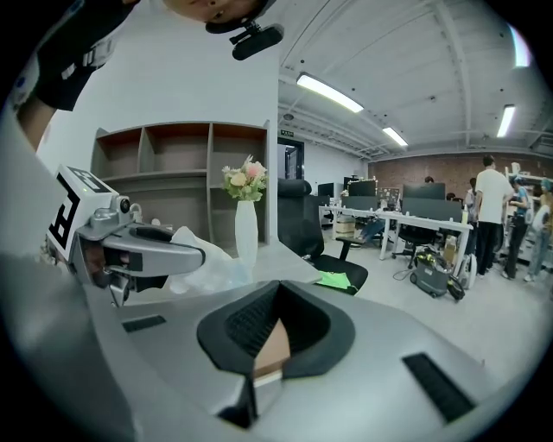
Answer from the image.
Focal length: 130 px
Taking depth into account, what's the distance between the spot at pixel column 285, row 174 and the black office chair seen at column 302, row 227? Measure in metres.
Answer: 3.426 m
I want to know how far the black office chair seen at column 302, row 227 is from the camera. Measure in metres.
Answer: 1.103 m
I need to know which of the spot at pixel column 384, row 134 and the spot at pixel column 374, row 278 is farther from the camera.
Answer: The spot at pixel column 384, row 134
